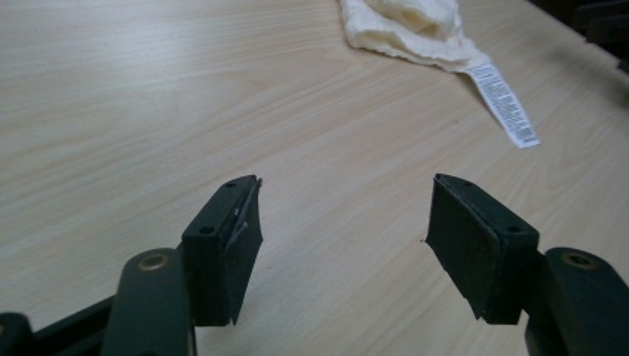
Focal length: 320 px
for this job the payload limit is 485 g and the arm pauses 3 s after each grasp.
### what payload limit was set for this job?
the payload limit is 485 g.

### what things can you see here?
there's a cream cloth with a printed tag, a table surface and two dark gripper fingers.

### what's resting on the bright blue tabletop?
it's not blue, it's light wood-coloured, with a cloth on it

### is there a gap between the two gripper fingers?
yes, they're apart

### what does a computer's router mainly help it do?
connect to other networks, like the internet

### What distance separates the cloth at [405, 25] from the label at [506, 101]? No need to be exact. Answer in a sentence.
That's roughly 0.12 m.

